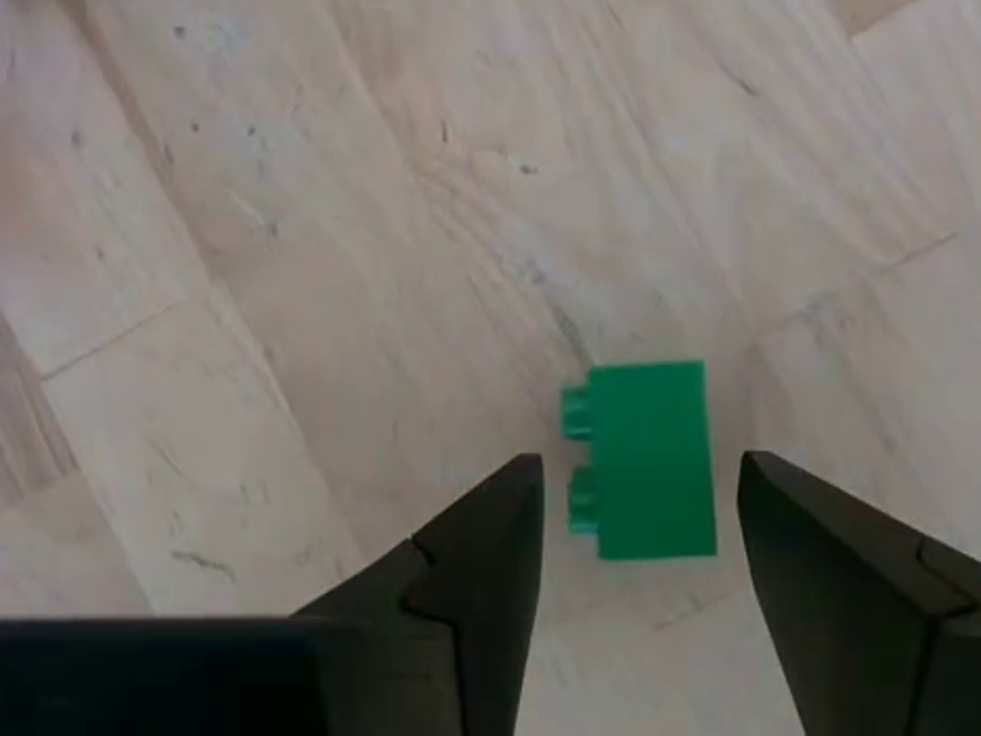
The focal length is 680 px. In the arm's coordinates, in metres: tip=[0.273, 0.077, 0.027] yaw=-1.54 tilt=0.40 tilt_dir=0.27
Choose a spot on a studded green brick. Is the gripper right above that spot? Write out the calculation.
Studded green brick: pixel (640, 458)
Where the gripper would land: (641, 468)
Gap right in the image ≈ 0.000 m
Gap up in the image ≈ 0.002 m
Image right, in the arm's axes = (cos(yaw), sin(yaw)) = (cos(-1.54), sin(-1.54)) = (0.031, -1.000)
Image up, in the arm's axes = (-sin(yaw), cos(yaw)) = (1.000, 0.031)
Move = gap right × image right + gap up × image up = 0.000 × (0.031, -1.000) + 0.002 × (1.000, 0.031) = (0.002, 0.000) m
Goal = tip + move = (0.273, 0.077) + (0.002, 0.000) = (0.275, 0.077) m
Distance to move = √(0.002² + 0.000²) = 0.002 m
Lined up (within 0.02 m)? 0.002 < 0.02, so yes
